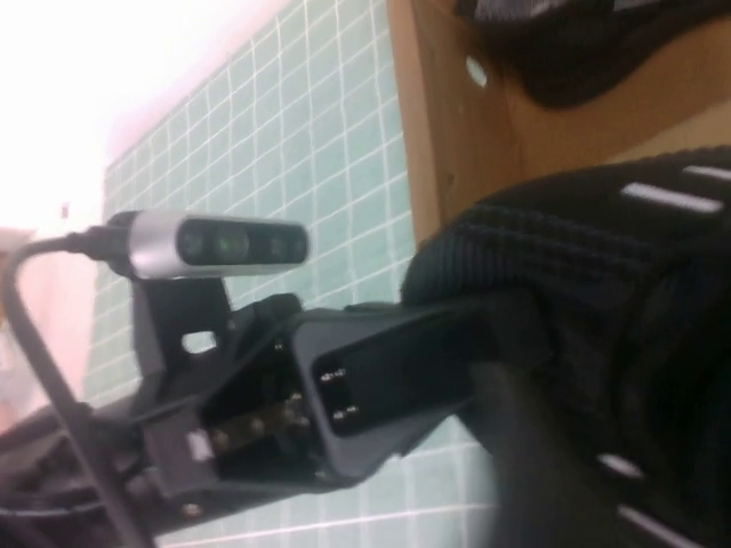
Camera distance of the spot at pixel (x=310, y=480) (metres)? Approx. 0.211 m.
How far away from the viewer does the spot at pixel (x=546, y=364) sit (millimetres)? Approx. 207 mm.
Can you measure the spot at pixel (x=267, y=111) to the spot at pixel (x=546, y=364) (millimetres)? Approx. 721 mm.
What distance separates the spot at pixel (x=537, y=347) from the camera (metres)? Approx. 0.208 m.
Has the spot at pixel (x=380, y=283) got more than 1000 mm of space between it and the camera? No.
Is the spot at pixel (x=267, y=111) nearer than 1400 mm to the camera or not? Yes.
